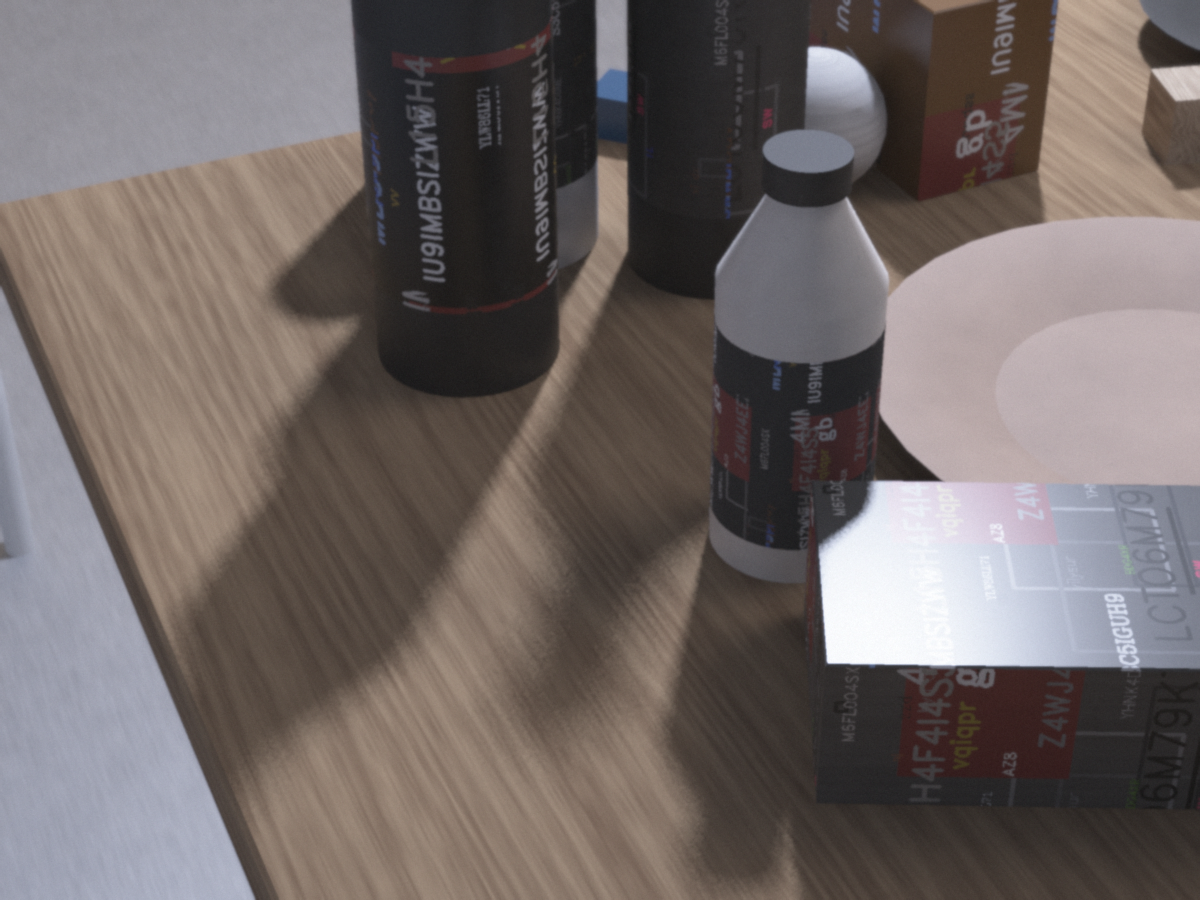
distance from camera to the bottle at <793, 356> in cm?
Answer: 74.3 cm
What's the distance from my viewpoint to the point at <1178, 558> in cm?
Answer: 71.4 cm
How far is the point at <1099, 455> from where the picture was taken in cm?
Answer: 85.5 cm
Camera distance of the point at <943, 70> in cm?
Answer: 99.0 cm
